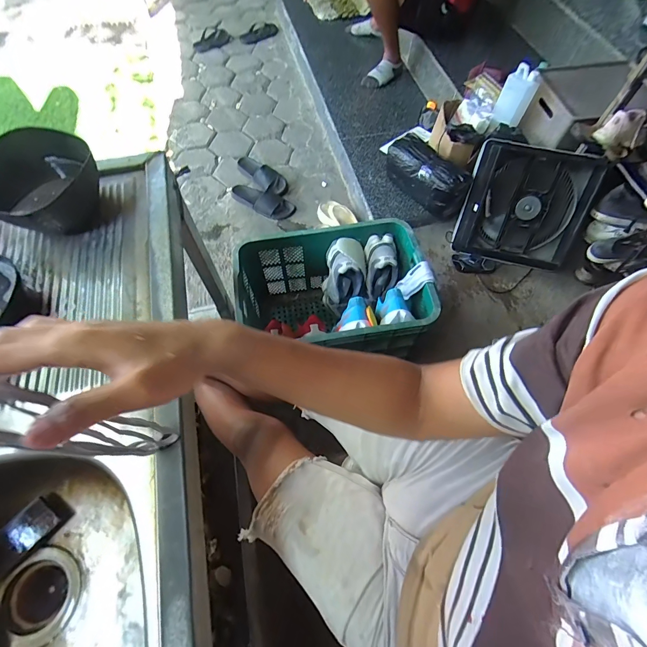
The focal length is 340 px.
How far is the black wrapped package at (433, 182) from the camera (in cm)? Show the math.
Edge pixels: (388, 149), (463, 202)
Real size ≈ 35.2 cm
Size in the image = √((463 - 388)² + (202 - 149)²) = 92 px
Depth = focal length · real size / size in the image = 340 · 35.2 / 92 = 130.1 cm
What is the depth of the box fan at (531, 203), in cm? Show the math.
Edge pixels: (468, 192), (588, 216)
Real size ≈ 44.1 cm
Size in the image = √((588 - 468)² + (216 - 192)²) = 122 px
Depth = focal length · real size / size in the image = 340 · 44.1 / 122 = 122.9 cm
